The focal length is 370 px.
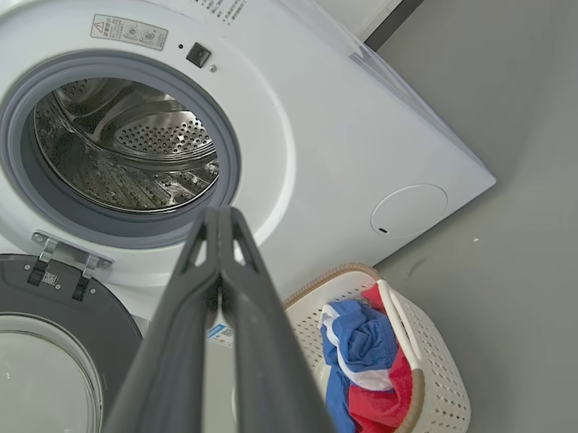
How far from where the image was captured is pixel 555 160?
1.919 ft

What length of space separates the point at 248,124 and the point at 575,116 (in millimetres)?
464

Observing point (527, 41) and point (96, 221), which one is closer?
point (96, 221)

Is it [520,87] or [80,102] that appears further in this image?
[80,102]

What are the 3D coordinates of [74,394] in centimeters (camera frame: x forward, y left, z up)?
(52.6, 32.3, -27.5)

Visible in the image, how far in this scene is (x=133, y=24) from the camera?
368mm

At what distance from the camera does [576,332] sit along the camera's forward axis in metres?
0.488

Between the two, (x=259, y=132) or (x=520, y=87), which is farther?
(x=520, y=87)

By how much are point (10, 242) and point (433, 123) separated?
65.6 cm

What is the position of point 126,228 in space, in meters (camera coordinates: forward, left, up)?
(0.616, 0.283, -0.022)

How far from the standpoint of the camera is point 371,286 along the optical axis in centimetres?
58.4

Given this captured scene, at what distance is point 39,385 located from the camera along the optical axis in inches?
19.45

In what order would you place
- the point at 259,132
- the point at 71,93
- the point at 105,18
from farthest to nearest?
1. the point at 71,93
2. the point at 259,132
3. the point at 105,18

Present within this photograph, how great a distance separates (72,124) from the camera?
2.666ft

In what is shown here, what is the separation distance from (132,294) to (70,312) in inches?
5.30

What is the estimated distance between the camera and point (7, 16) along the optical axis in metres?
0.326

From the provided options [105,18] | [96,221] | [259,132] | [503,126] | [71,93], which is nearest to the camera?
[105,18]

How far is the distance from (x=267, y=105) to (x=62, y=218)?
1.232 ft

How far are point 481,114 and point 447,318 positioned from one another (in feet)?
1.181

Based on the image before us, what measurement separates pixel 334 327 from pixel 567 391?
255 millimetres

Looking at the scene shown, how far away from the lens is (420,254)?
0.682m

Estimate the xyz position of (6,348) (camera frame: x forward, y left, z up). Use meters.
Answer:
(0.472, 0.401, -0.192)

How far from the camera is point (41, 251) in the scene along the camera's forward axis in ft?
1.878
